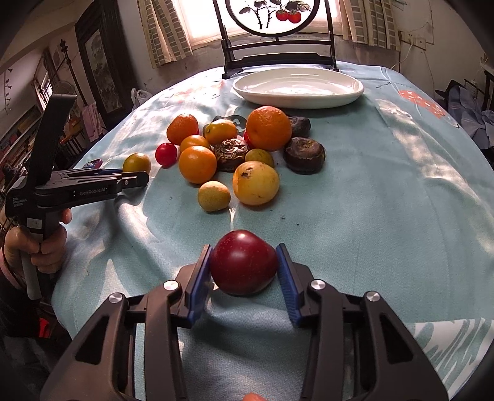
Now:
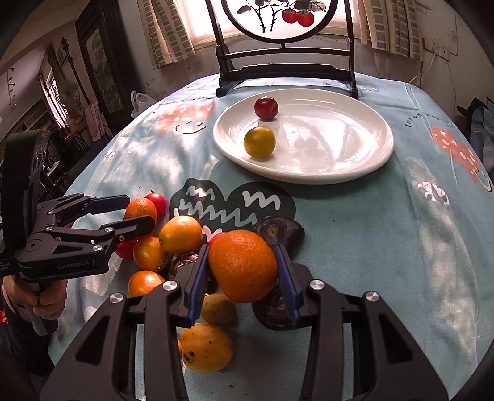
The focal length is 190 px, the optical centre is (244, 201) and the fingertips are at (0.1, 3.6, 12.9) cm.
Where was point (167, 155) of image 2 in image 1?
[191, 110]
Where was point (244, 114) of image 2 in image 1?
[252, 83]
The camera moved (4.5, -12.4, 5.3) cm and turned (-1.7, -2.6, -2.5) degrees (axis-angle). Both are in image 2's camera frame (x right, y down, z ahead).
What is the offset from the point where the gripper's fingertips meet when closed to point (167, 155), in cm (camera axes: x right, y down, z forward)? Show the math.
In image 1: (191, 110)
Lens distortion: too large to triangulate
Estimated depth ≈ 29.8 cm
Right of the camera ≈ -13.2 cm
Down from the camera ≈ -7.8 cm
From the fingertips = (right, down, depth) - fingertips = (-13.2, -7.8, 29.8) - (0.1, 3.6, 12.9) = (-13.3, -11.4, 16.9) cm
Would the fingertips close on that exact spot? no
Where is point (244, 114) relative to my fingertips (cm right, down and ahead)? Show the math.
In image 1: (252, 83)
Lens distortion: too large to triangulate
Estimated depth ≈ 30.3 cm
Right of the camera ≈ -0.1 cm
Down from the camera ≈ -14.9 cm
From the fingertips = (right, down, depth) - fingertips = (-0.1, -14.9, 30.3) - (0.1, 3.6, 12.9) = (-0.2, -18.5, 17.4) cm
Would the fingertips close on that exact spot? no
